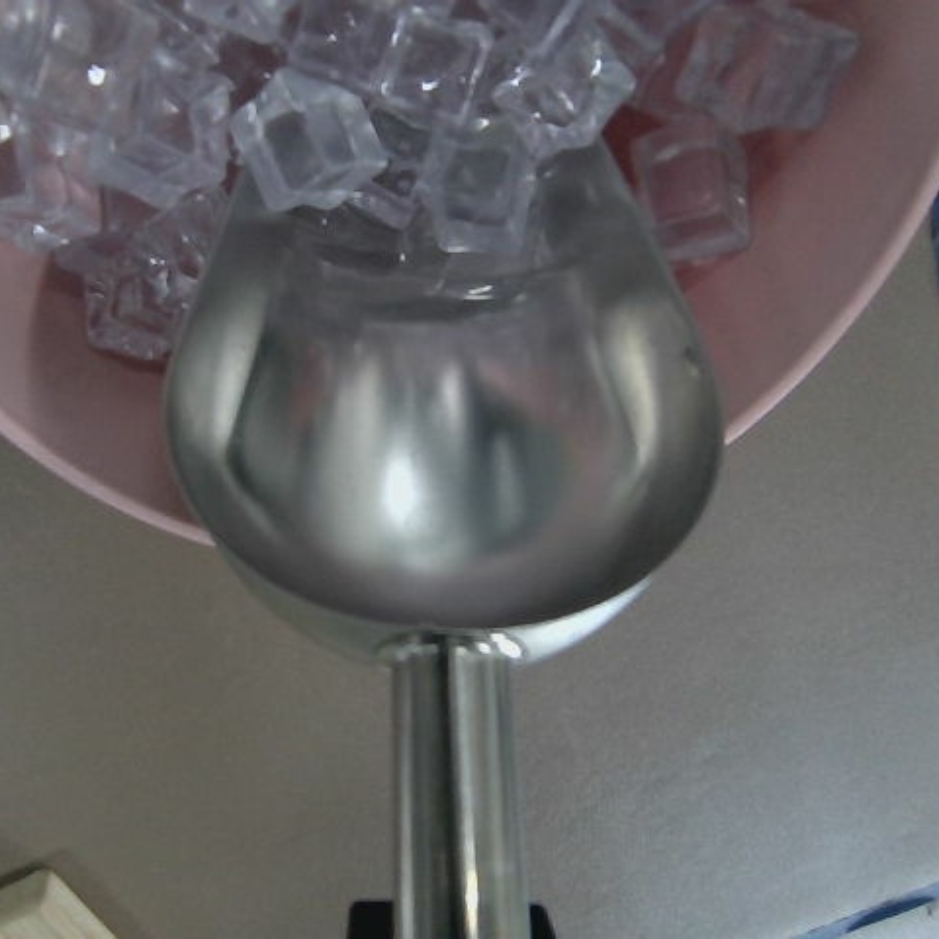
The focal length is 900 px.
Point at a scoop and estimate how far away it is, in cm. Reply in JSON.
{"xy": [445, 454], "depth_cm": 14.8}
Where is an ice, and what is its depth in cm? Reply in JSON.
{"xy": [306, 137], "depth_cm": 16.8}
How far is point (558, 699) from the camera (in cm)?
32.9
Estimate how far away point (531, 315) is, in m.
0.159
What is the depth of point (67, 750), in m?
0.315
